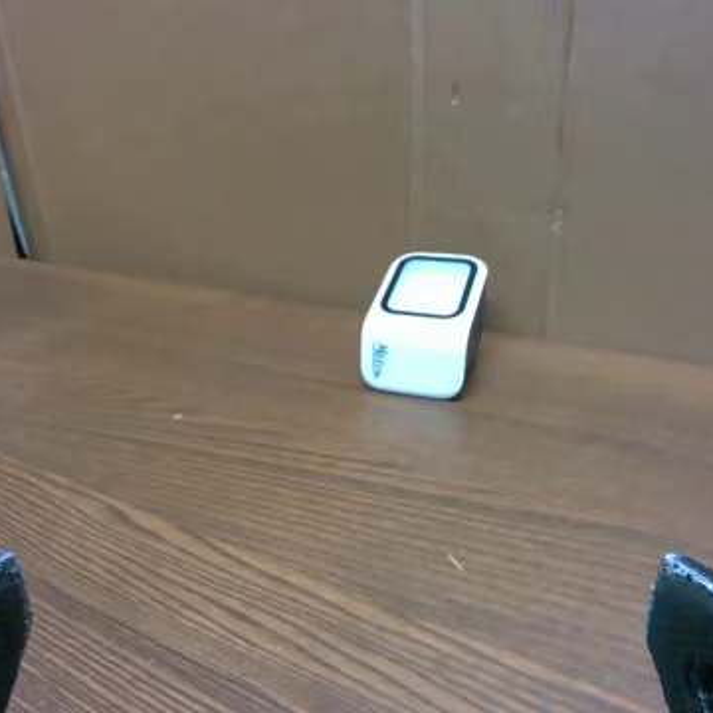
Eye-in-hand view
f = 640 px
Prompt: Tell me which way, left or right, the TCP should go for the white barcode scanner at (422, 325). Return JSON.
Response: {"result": "right"}

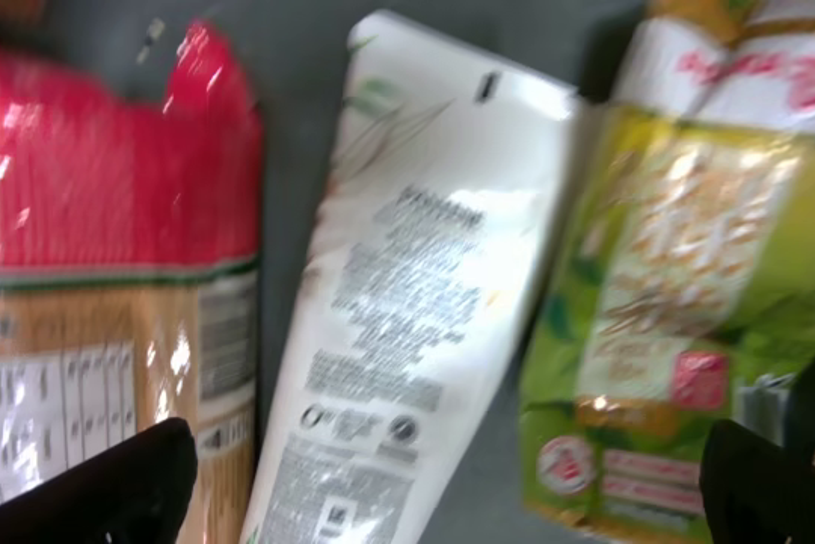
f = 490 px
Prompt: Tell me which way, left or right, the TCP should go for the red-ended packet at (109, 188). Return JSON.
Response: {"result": "left"}

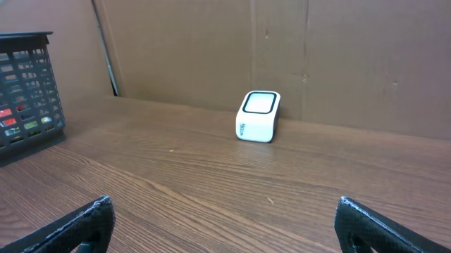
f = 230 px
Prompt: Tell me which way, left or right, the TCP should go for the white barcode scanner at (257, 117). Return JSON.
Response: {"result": "right"}

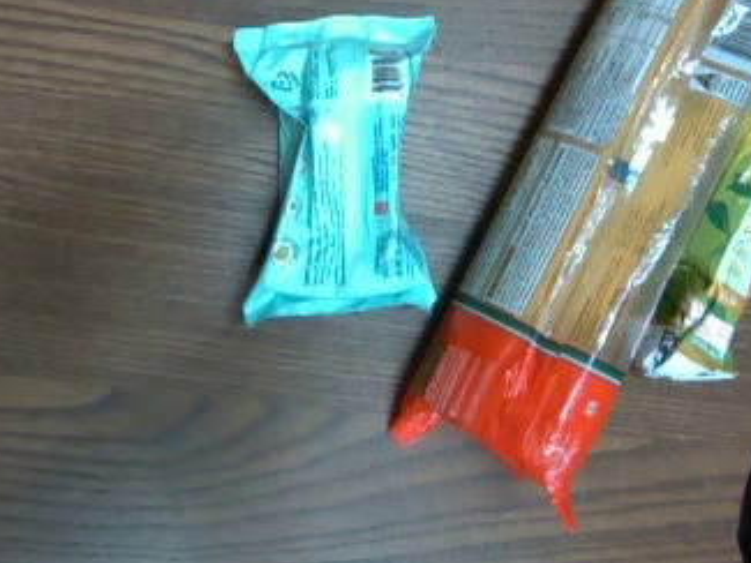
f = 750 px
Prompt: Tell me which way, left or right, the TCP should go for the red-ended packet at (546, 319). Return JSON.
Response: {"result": "right"}

